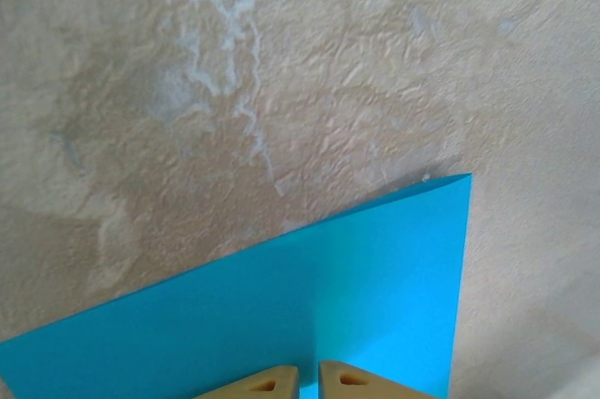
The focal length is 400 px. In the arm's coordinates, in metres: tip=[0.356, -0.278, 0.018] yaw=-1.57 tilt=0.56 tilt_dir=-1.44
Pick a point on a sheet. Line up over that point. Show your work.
Sheet: pixel (285, 298)
Where the gripper would land: (304, 378)
Error right in the picture ~ -0.006 m
Error up in the picture ~ 0.025 m
Picture right, in the arm's axes = (cos(yaw), sin(yaw)) = (cos(-1.57), sin(-1.57)) = (0.001, -1.000)
Picture up, in the arm's axes = (-sin(yaw), cos(yaw)) = (1.000, 0.001)
Move = error right * picture right + error up * picture up = -0.006 * (0.001, -1.000) + 0.025 * (1.000, 0.001) = (0.025, 0.006) m
New position = tip + move = (0.356, -0.278) + (0.025, 0.006) = (0.381, -0.272) m
Distance to move = sqrt(0.025**2 + 0.006**2) = 0.026 m
Already lined up (within 0.02 m)? 0.026 >= 0.02, so no
